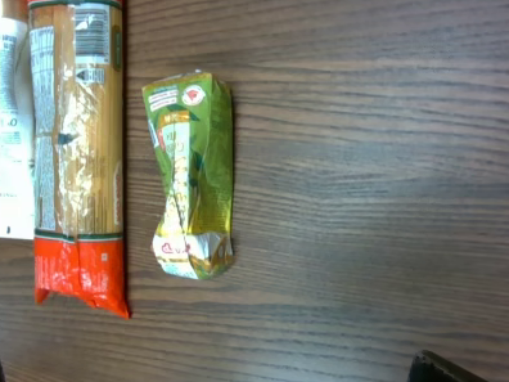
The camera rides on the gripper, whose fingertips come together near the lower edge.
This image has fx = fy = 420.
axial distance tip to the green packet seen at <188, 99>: 8 inches.
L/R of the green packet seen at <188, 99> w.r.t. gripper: Left.
